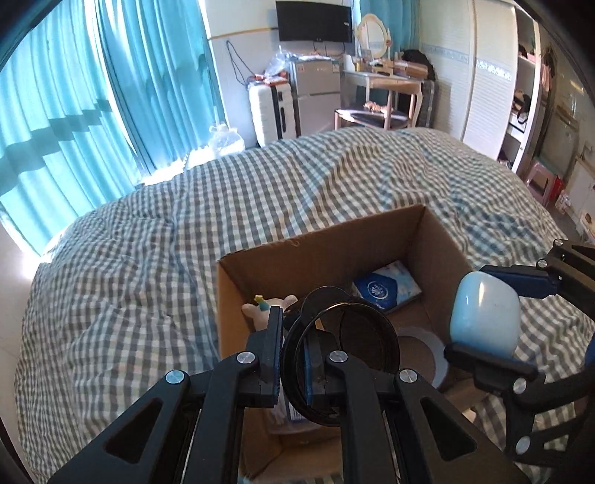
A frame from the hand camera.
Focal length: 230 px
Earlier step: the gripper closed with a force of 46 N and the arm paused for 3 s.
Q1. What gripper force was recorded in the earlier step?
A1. 46 N

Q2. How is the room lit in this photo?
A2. Daylight comes in through the curtains on the left, leaving the rest of the room a bit dimmer.

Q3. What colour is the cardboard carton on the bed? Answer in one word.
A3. Brown

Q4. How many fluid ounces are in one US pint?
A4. 16 fluid ounces

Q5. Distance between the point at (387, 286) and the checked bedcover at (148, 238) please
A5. 15.4 inches

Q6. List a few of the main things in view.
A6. Cardboard box, bed, curtains, suitcase, desk, gripper

